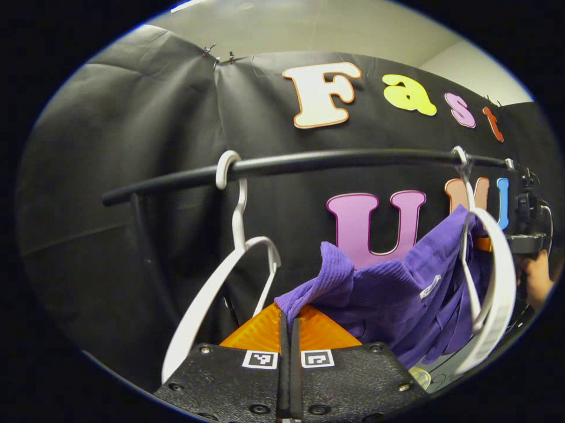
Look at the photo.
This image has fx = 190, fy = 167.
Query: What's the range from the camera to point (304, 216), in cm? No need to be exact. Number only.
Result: 51
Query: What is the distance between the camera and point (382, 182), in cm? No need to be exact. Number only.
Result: 48
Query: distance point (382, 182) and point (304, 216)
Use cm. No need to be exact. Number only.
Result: 25
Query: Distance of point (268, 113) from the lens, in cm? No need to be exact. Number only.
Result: 51
